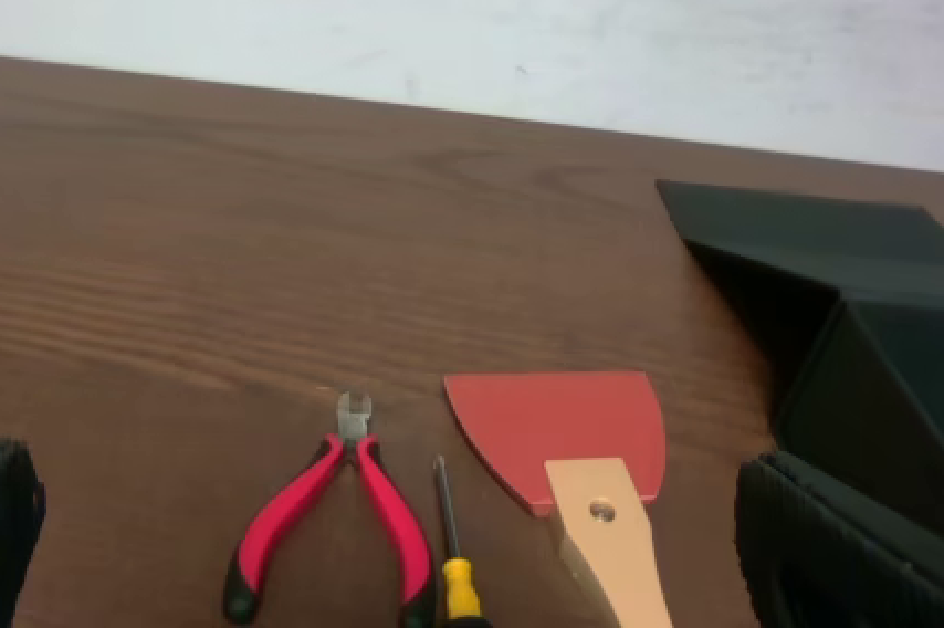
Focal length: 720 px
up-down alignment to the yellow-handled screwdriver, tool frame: 146 mm down
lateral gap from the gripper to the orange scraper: 72 mm right
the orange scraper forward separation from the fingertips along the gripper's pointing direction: 169 mm
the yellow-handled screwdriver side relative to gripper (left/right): right
